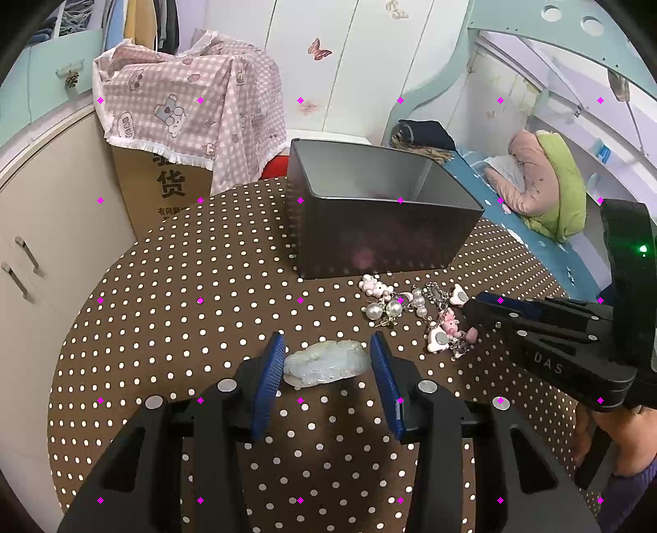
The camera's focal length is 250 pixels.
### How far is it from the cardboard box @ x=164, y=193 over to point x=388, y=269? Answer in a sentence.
The distance separating the cardboard box @ x=164, y=193 and point x=388, y=269 is roughly 84 cm.

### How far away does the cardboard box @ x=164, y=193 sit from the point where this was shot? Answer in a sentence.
In this image, the depth of the cardboard box @ x=164, y=193 is roughly 70 cm.

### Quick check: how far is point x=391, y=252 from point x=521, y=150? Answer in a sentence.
A string stretched from point x=391, y=252 to point x=521, y=150 would measure 158 cm.

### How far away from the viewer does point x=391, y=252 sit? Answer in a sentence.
The camera is separated from point x=391, y=252 by 18 cm.

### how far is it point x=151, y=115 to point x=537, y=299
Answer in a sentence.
Between point x=151, y=115 and point x=537, y=299, the distance is 87 cm.

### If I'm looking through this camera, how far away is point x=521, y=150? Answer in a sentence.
Point x=521, y=150 lies at roughly 105 cm from the camera.

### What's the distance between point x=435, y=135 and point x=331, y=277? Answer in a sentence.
The straight-line distance between point x=435, y=135 and point x=331, y=277 is 140 cm.

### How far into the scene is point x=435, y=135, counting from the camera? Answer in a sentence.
The distance between the lens and point x=435, y=135 is 118 cm.

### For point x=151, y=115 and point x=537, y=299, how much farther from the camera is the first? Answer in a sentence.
From the viewpoint, point x=151, y=115 is farther than point x=537, y=299 by approximately 31 cm.

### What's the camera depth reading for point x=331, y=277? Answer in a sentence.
Along the camera's viewing axis, point x=331, y=277 is 19 cm out.

